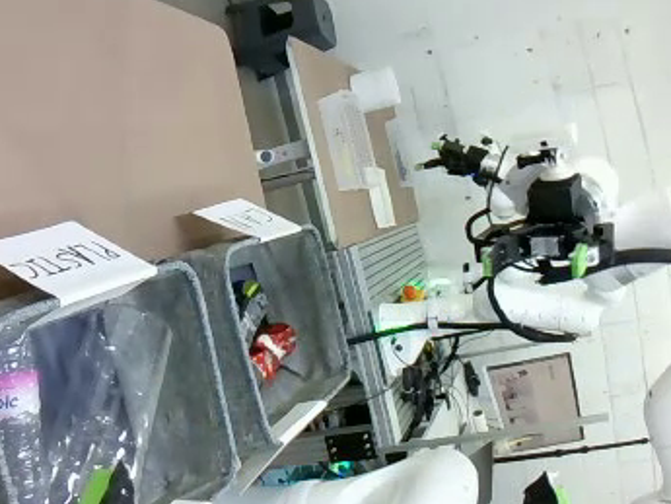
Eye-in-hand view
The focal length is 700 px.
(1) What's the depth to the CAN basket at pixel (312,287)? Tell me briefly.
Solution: The distance from the camera to the CAN basket at pixel (312,287) is 37.1 inches.
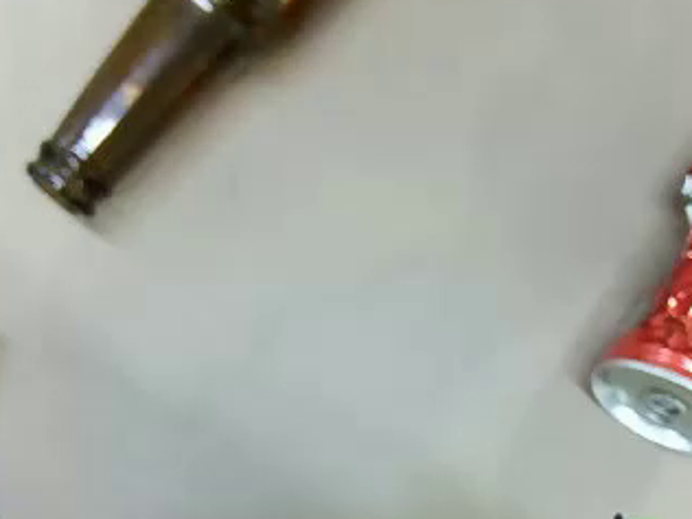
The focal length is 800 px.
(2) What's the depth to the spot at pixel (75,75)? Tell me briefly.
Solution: The distance from the camera to the spot at pixel (75,75) is 10.2 inches.
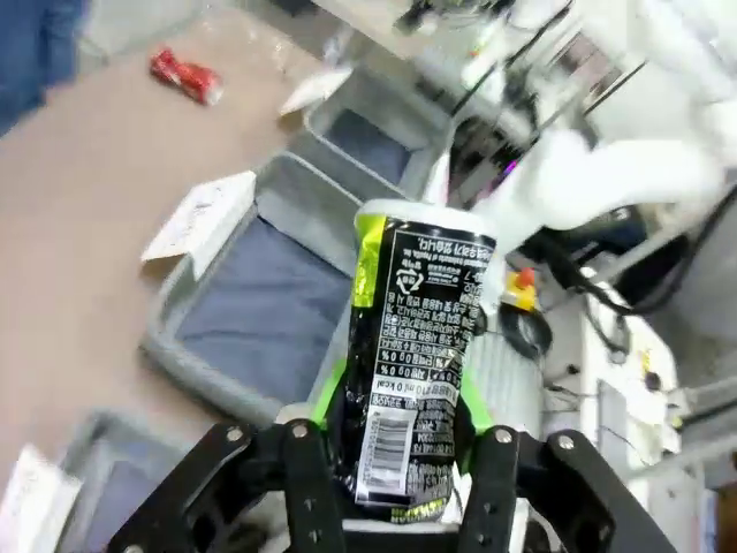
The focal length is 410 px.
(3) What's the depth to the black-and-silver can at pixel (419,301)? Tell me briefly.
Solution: The distance from the camera to the black-and-silver can at pixel (419,301) is 5.0 inches.
